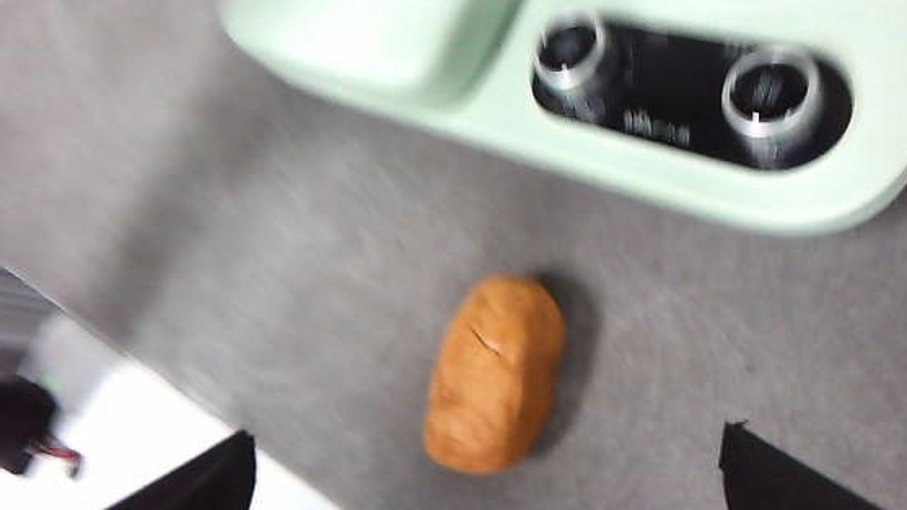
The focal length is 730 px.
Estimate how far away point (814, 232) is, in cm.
27.2
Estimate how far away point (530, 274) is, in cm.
37.2
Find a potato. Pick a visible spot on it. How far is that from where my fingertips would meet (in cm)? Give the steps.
Where the fingertips would meet: pixel (491, 452), depth ≈ 12.3 cm
Potato: pixel (492, 388), depth ≈ 31.6 cm
Forward = object depth − fingertip depth = 31.6 − 12.3 = 19.3 cm
Right of the fingertips ≈ 0.2 cm
Down from the fingertips ≈ 1.9 cm
Total distance = √(forward² + right² + down²) = √(19.3² + 0.2² + 1.9²) = 19.4 cm
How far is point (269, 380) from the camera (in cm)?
43.9
